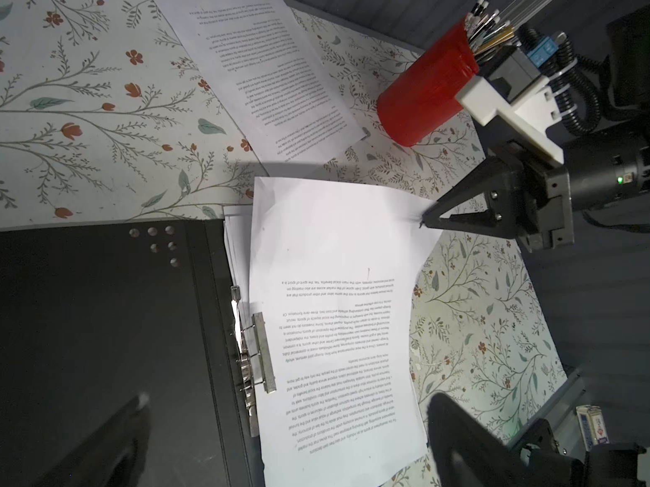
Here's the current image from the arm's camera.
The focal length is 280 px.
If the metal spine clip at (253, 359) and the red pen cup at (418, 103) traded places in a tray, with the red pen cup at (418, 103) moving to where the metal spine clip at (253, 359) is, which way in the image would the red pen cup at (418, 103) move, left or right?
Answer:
left
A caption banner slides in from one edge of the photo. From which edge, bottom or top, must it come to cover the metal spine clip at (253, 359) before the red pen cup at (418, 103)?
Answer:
bottom
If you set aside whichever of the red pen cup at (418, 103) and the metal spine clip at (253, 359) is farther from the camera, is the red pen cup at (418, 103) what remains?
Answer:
no
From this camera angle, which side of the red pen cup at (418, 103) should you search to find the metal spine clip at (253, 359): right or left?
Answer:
left
